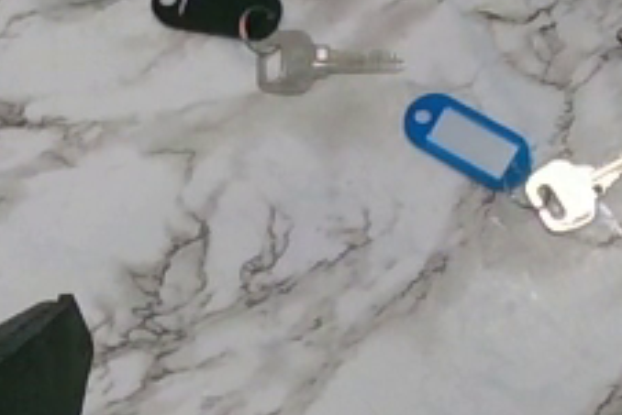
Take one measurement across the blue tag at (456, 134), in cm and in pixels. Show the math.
Actual span ≈ 4.8 cm
Edges: (409, 107), (526, 174)
Span in pixels = √((526 - 409)² + (174 - 107)²) = 135 px
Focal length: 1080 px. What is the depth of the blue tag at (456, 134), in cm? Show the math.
Distance = focal length · actual span / span in pixels = 1080 · 4.8 / 135 = 38.4 cm
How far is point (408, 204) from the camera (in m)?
0.38
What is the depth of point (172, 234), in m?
0.37
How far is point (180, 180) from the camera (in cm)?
37.5
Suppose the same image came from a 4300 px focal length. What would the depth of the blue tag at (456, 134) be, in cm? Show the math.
Distance = focal length · actual span / span in pixels = 4300 · 4.8 / 135 = 152.9 cm
